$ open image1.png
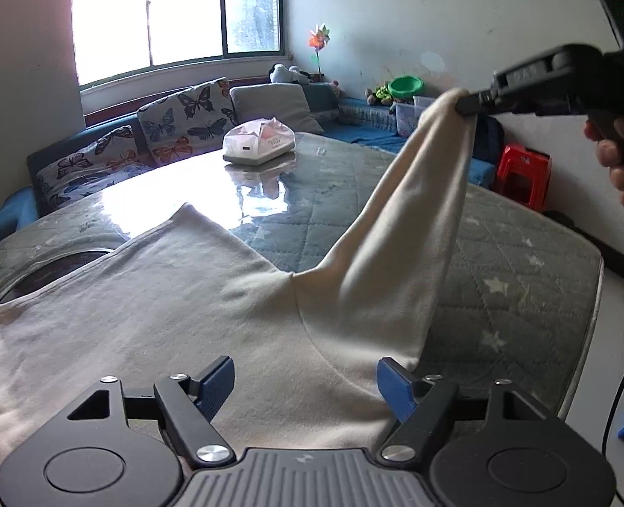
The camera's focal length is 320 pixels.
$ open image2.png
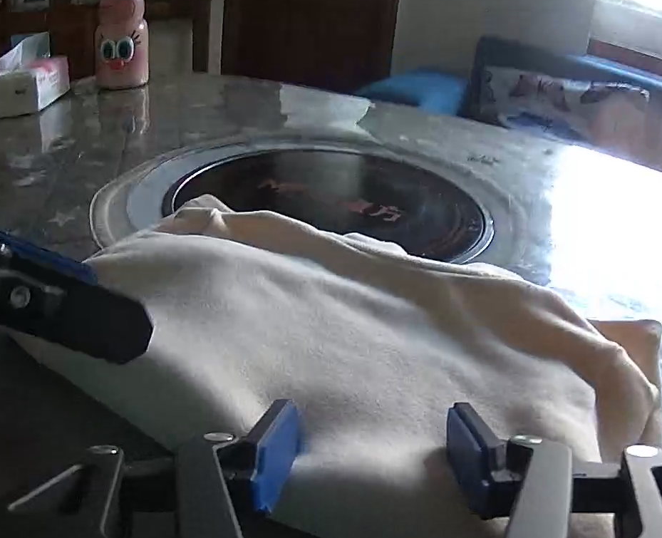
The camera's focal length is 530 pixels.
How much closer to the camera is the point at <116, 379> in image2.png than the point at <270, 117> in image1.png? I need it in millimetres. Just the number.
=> 1805
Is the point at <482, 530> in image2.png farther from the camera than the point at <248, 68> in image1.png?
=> No
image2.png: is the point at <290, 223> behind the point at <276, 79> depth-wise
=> No
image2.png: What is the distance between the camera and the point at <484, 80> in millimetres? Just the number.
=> 1748
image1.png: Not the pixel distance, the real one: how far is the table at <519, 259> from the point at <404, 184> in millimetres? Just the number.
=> 175
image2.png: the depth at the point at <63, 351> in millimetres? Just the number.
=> 193
